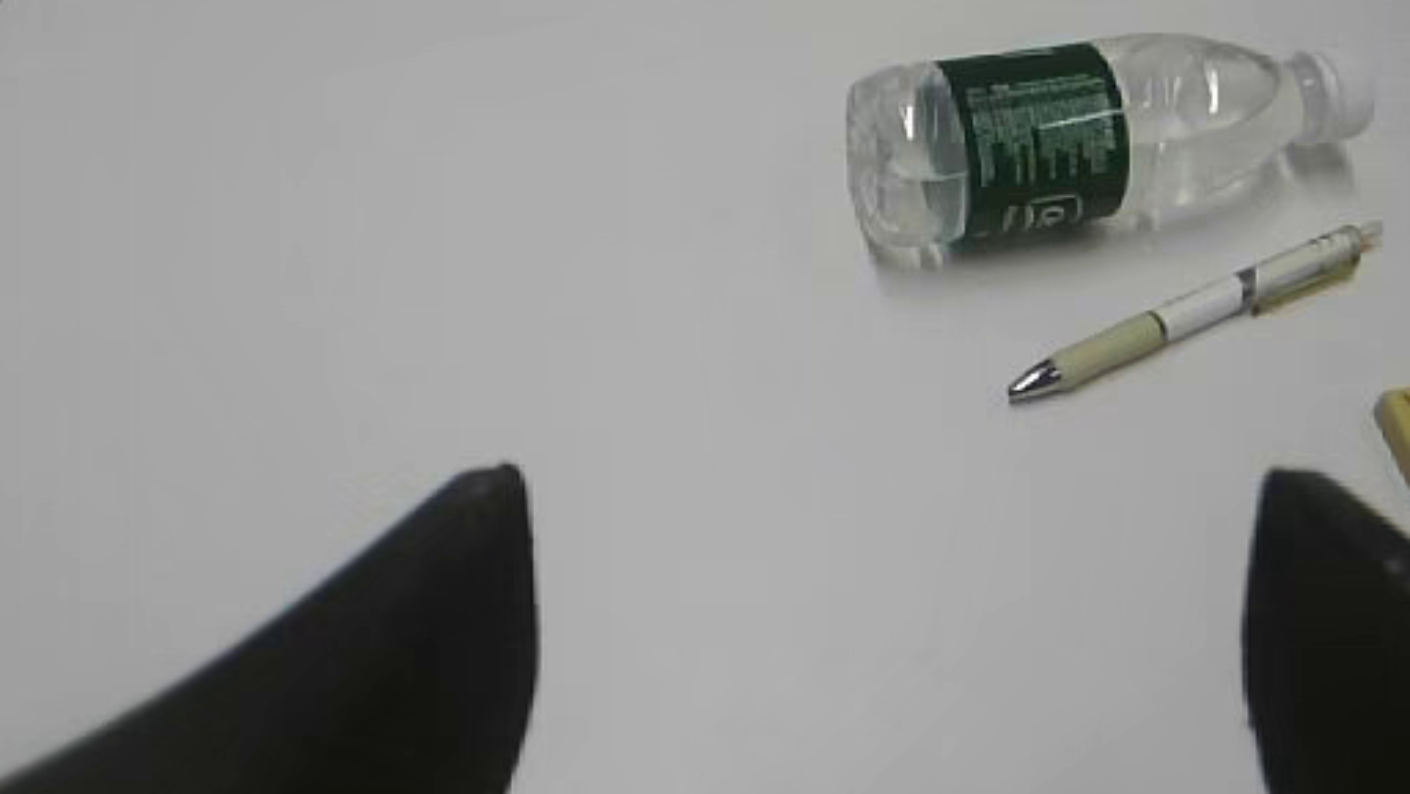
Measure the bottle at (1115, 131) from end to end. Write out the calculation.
Physical span ≈ 17.7 cm
Opposite edges: (850, 165), (1373, 98)
Span in pixels = √((1373 - 850)² + (165 - 98)²) = 527 px
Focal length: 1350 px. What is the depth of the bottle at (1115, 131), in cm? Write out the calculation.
Depth = focal length · physical span / span in pixels = 1350 · 17.7 / 527 = 45.3 cm
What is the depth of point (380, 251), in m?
0.441
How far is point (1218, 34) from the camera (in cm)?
52.9
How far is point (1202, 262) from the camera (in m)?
0.452
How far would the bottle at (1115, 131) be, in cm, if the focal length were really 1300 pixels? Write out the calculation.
Depth = focal length · physical span / span in pixels = 1300 · 17.7 / 527 = 43.7 cm
